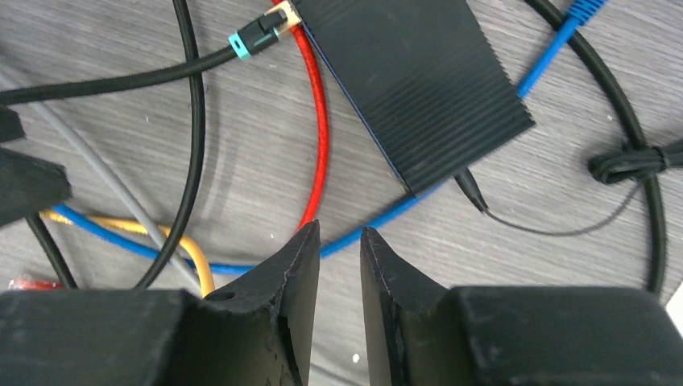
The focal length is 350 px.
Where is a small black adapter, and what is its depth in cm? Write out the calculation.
Pixel: (406, 52)
Opposite edges: (351, 102), (477, 22)
Size in pixels = √((477 - 351)² + (102 - 22)²) = 149 px
Actual size ≈ 6.6 cm
Distance from the camera = focal length · actual size / size in pixels = 350 · 6.6 / 149 = 15.5 cm
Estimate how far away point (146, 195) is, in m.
0.205
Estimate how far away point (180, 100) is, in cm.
19.4
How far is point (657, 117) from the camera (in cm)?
18.8
